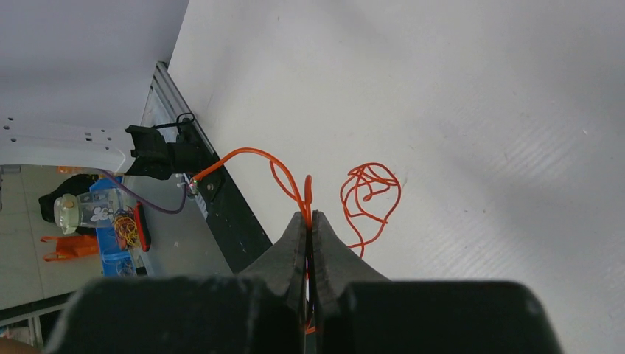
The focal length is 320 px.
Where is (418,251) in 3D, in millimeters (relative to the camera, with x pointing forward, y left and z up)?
(349, -116, -78)

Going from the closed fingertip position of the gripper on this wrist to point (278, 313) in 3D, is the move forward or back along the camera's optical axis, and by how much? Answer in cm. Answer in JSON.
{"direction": "back", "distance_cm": 10.5}

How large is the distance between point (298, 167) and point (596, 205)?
332mm

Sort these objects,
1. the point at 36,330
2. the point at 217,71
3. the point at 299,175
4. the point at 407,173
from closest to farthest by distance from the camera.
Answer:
the point at 407,173 → the point at 299,175 → the point at 217,71 → the point at 36,330

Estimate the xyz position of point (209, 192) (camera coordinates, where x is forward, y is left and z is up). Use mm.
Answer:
(631, 205, -25)

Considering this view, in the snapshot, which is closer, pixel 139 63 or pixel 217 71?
pixel 217 71

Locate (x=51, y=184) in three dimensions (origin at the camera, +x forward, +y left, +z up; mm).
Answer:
(2632, 2188, -42)

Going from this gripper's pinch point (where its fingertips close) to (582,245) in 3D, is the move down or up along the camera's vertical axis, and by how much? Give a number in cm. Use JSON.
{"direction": "down", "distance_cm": 3.5}

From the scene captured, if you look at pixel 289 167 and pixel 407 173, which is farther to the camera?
pixel 289 167

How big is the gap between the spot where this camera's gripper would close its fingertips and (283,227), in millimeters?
354

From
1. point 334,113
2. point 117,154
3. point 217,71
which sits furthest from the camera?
point 217,71

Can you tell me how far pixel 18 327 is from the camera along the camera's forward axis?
211.5cm

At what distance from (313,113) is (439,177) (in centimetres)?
19.5

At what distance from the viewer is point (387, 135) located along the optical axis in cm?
36.7

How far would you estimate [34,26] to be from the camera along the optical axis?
1.986 ft

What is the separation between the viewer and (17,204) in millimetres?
2424

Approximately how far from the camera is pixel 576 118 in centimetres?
25.3

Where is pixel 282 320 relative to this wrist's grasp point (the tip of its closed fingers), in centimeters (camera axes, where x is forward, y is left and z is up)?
(-10.2, 0.3, -0.3)

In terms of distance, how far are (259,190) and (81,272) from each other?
2603 mm

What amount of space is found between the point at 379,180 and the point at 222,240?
0.368 metres

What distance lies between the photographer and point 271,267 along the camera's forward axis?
0.084 meters

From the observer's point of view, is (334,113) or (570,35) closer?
(570,35)

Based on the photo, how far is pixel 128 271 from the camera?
128.0 centimetres

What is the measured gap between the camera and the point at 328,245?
100mm

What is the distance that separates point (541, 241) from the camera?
0.273 meters

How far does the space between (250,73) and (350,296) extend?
0.548m

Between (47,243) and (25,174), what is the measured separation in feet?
2.125
